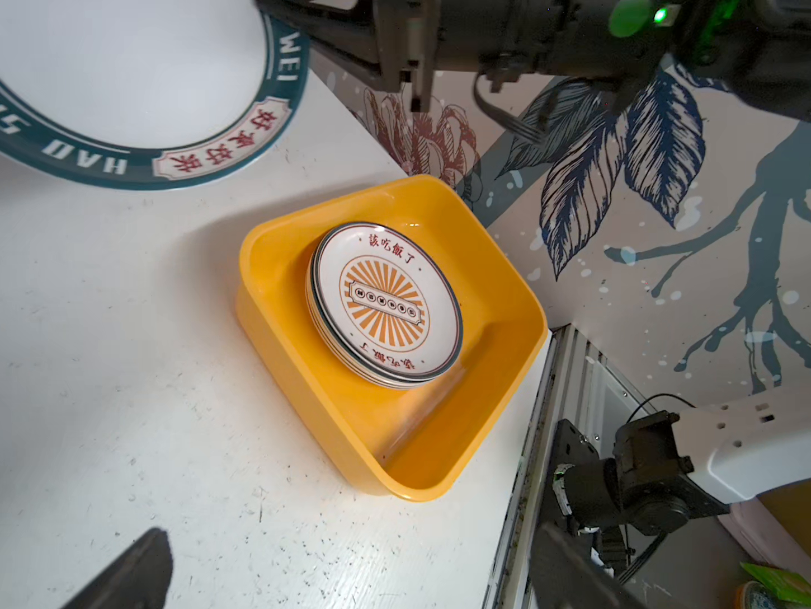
Q1. would the gripper's fingertips end up beyond the white plate located at <130, 94> after going 0.3 metres forward? True or false?
A1. true

Q2. Is the white plate located at <130, 94> a place that the yellow plastic bin located at <399, 439> reaches by moving closer to the camera or farther from the camera?
A2. closer

Q3. With the white plate located at <130, 94> as reference, answer right or left: where is the yellow plastic bin located at <399, 439> in the image?
A3. right

Q4. In the image, is the yellow plastic bin located at <399, 439> down or up with respect to the white plate located at <130, 94>?
A4. down

